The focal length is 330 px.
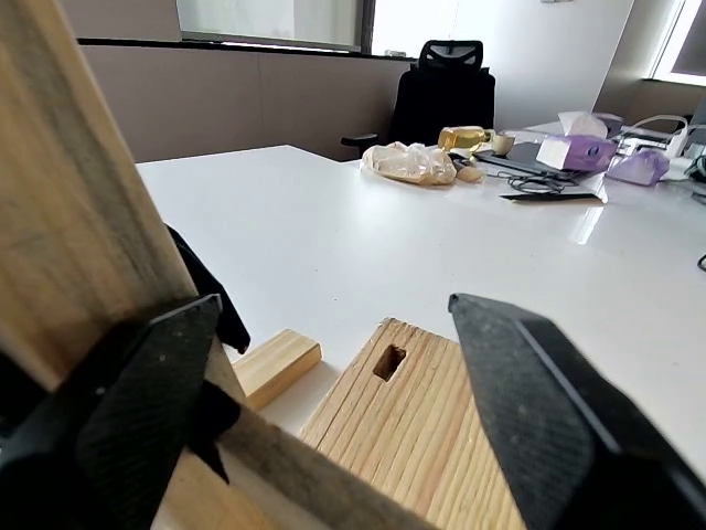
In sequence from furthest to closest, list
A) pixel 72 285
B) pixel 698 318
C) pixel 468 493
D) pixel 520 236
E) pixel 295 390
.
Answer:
1. pixel 520 236
2. pixel 698 318
3. pixel 295 390
4. pixel 468 493
5. pixel 72 285

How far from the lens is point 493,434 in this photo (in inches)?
3.02

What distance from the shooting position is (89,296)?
7.1cm

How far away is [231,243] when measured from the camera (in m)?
0.375

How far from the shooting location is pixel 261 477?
78 millimetres

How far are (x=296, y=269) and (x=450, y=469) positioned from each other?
0.228 m

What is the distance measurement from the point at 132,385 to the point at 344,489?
0.161 ft

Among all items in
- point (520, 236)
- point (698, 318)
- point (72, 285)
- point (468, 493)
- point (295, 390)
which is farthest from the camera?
point (520, 236)

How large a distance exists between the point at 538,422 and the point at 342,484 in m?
0.044

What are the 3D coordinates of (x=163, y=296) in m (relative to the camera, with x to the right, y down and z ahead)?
(-0.048, 0.003, 0.089)

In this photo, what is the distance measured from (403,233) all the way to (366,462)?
0.965ft

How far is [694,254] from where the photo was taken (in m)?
0.387

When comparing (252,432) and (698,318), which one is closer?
(252,432)

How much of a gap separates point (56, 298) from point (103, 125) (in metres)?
0.035

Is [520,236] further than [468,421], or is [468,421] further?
[520,236]

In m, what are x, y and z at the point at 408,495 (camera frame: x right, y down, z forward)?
(0.027, 0.094, 0.149)

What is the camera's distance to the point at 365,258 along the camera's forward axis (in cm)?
35.8

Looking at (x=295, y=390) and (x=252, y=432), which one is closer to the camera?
(x=252, y=432)

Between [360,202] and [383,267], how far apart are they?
0.170 m

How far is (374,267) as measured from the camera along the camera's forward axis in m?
0.345

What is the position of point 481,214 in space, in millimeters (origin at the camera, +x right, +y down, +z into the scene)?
(184, -95, 459)

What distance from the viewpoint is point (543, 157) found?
69.2 cm

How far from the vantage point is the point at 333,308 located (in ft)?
0.955
